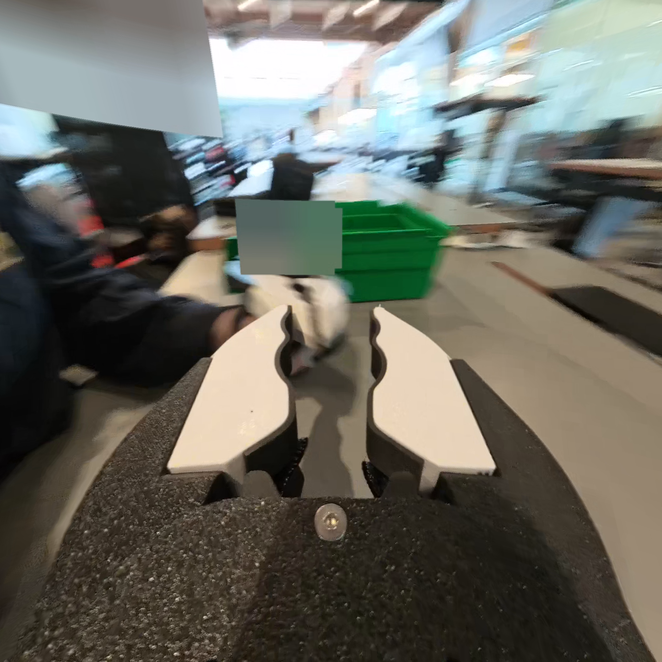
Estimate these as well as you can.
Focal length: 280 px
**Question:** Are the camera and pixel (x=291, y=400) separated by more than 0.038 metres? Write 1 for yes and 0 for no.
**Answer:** 1

